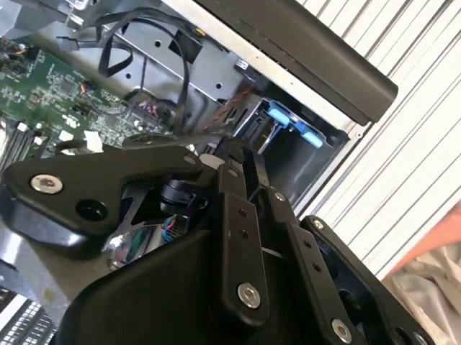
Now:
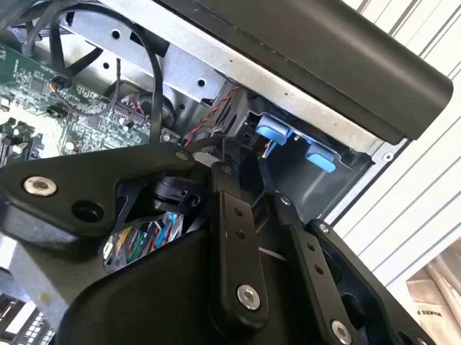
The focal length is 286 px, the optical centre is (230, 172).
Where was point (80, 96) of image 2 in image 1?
[103, 99]
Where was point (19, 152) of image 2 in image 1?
[39, 143]
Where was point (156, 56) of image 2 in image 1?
[187, 62]
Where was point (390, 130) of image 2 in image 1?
[359, 114]
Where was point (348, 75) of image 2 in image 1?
[333, 74]
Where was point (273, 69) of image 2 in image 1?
[284, 65]
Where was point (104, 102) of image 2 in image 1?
[123, 105]
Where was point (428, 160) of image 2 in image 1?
[388, 174]
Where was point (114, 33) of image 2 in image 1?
[156, 43]
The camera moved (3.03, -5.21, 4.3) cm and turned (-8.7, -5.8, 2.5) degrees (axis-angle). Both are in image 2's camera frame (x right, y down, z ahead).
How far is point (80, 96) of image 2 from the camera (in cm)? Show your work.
Match in image 1: (103, 99)
Lens distortion: small
Corrected for the turn = (103, 99) rotated by (8.7, 5.8, -2.5) degrees = (127, 60)
Disparity in x = 127 − 80 = 47 px
Pixels from centre = 127 − 230 = -103 px
Depth = (focal length × move right − pixels from centre × move ahead) / disparity = (286 × 3.03 − (-103) × 4.3) / 47 = (866.58 − (-442.9)) / 47 = 1309.48 / 47 = 27.9 cm
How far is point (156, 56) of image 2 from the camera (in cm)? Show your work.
Match in image 1: (187, 62)
Lens distortion: small
Corrected for the turn = (187, 62) rotated by (8.7, 5.8, -2.5) degrees = (208, 12)
Disparity in x = 208 − 156 = 52 px
Pixels from centre = 208 − 230 = -22 px
Depth = (focal length × move right − pixels from centre × move ahead) / disparity = (286 × 3.03 − (-22) × 4.3) / 52 = (866.58 − (-94.6)) / 52 = 961.18 / 52 = 18.5 cm
